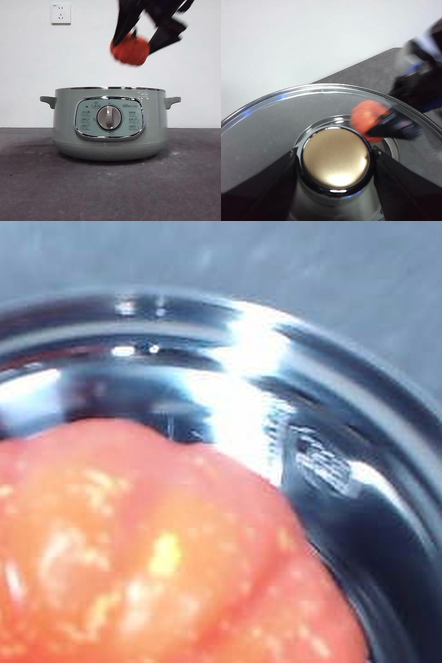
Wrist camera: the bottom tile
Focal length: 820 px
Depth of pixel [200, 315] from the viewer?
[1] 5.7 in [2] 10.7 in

[2]

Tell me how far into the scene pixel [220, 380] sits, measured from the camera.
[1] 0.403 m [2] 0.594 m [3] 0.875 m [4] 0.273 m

[4]

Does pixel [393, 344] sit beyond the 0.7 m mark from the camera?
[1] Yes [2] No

[2]

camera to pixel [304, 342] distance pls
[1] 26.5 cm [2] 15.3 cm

[1]

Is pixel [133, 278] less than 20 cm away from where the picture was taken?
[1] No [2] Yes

[1]

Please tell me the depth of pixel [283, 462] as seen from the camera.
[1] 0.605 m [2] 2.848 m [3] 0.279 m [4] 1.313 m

[3]

